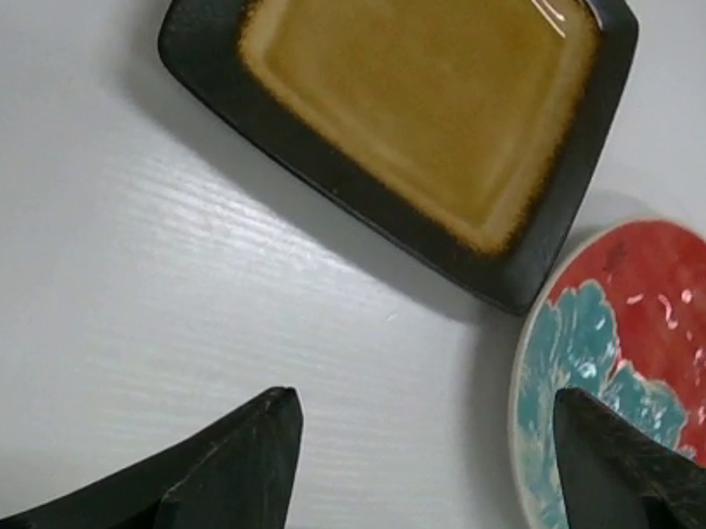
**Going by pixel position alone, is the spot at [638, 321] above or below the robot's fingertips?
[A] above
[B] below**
[A] above

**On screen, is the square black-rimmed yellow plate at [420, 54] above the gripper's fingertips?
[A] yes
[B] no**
[A] yes

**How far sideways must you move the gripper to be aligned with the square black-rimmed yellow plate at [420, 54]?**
0.7 cm left

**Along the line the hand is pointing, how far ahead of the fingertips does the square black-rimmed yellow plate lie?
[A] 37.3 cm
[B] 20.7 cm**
[B] 20.7 cm

